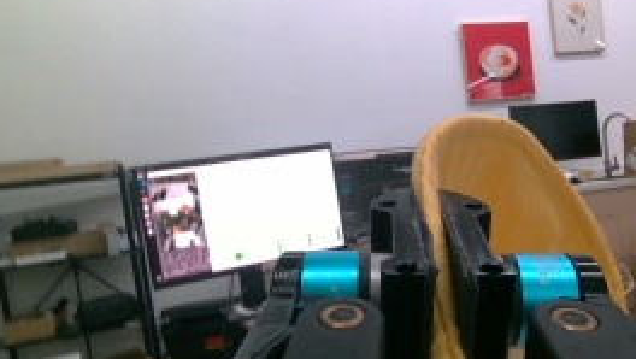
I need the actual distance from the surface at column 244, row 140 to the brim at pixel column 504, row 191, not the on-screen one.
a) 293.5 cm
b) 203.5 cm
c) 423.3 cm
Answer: a
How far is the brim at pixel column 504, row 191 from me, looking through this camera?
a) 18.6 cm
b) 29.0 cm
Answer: a
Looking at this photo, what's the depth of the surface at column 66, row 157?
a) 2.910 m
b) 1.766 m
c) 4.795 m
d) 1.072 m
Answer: a
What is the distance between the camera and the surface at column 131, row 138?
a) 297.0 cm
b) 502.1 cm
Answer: a
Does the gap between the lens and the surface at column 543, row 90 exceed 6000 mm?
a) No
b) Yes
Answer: a
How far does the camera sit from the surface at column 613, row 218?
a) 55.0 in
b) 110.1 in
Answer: b
